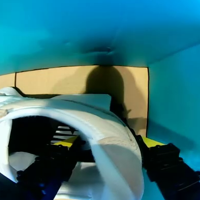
depth to the shoebox at (92,21): 5 cm
camera proximity the point at (162,121) vs the point at (129,38): the point at (129,38)
shallower of the point at (192,102) and the point at (141,78): the point at (192,102)
the point at (192,102)–the shoebox at (92,21) distance: 10 cm
Distance (the point at (190,63), the point at (141,78)): 8 cm
the point at (121,56) distance to camera: 11 cm
the point at (42,54) z distance from camera: 9 cm
